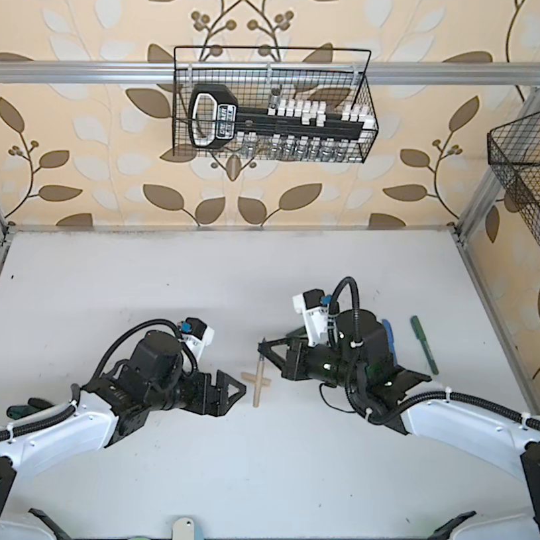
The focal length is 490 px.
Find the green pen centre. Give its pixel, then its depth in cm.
(415, 321), 104.6 cm
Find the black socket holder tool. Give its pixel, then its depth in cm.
(215, 118), 84.8 cm
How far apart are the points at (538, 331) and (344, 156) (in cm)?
54.6
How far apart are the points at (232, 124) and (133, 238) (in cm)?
45.8
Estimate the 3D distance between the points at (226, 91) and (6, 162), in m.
0.574
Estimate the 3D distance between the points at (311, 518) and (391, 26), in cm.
86.3
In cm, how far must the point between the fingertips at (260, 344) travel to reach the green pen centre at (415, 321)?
40.5
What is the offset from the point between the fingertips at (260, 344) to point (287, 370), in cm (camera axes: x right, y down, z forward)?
2.9, 2.8, -9.6
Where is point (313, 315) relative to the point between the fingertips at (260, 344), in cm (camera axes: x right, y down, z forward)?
7.7, -5.5, -6.3
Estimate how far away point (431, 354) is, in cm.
99.2
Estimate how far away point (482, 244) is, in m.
1.193
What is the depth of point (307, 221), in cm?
122.9
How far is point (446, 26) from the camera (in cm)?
87.5
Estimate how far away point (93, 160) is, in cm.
110.6
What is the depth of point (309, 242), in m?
1.210
